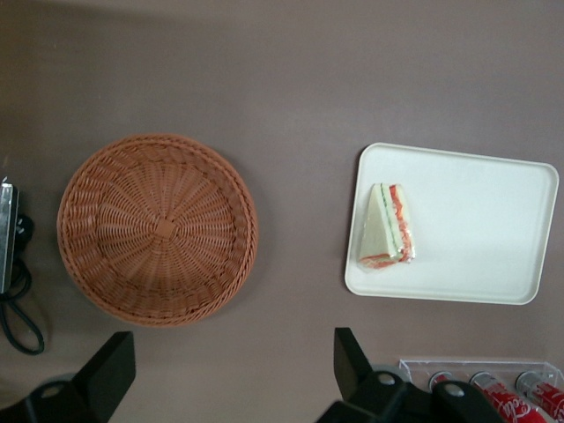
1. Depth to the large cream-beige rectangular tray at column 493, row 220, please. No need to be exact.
Close to 62 centimeters.
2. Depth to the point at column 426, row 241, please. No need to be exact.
Close to 61 centimeters.
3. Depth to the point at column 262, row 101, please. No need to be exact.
Close to 55 centimeters.
